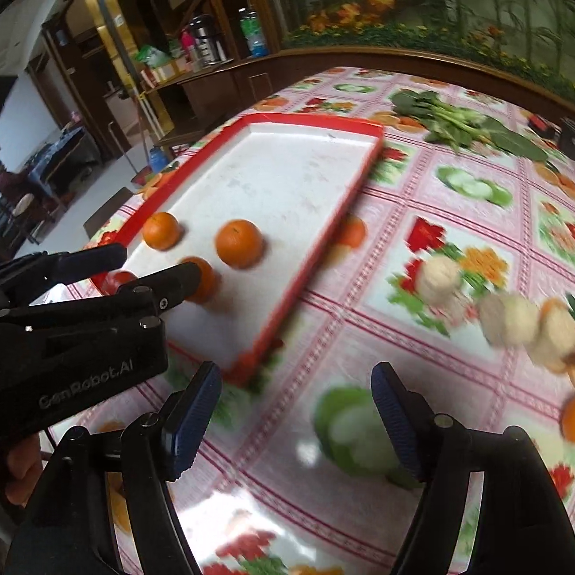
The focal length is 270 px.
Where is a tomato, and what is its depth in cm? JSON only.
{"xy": [116, 278], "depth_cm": 20.1}
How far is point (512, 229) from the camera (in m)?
0.178
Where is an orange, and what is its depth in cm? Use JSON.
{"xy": [239, 244], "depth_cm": 18.8}
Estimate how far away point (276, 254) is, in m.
0.209
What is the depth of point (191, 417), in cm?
7.7
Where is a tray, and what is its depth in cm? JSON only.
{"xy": [289, 174], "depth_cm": 26.4}
